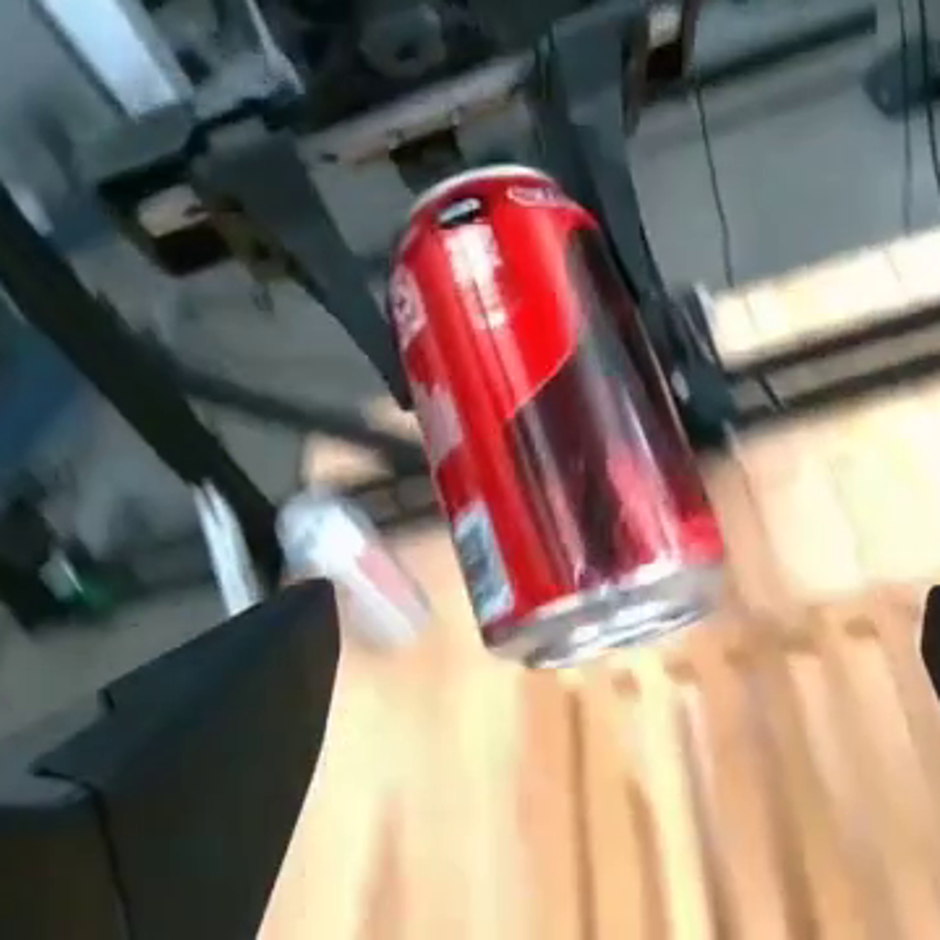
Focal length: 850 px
Operator: Edge to edge, how wide is the red can located at x=565, y=473? No need to be exact. Say it as you would aloud.
Robot: Six centimetres.
Operator: What's the physical length of the red can located at x=565, y=473? No need to be exact. Say it as you would aloud.
Robot: Thirteen centimetres.
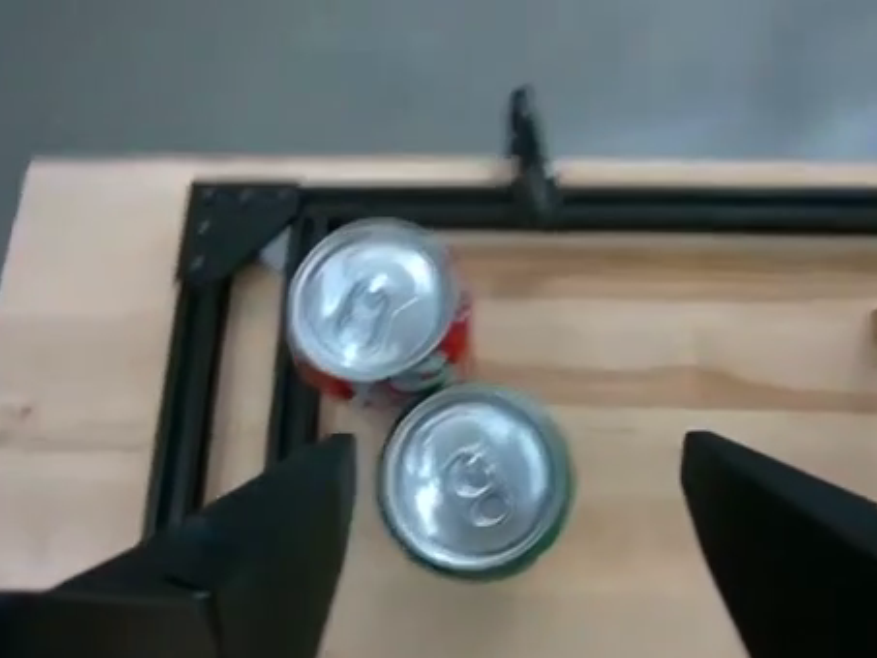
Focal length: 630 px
Operator: Edge to edge, how wide is the can located at x=475, y=465? No need to be exact. Say it as you would aloud.
Robot: Six centimetres.
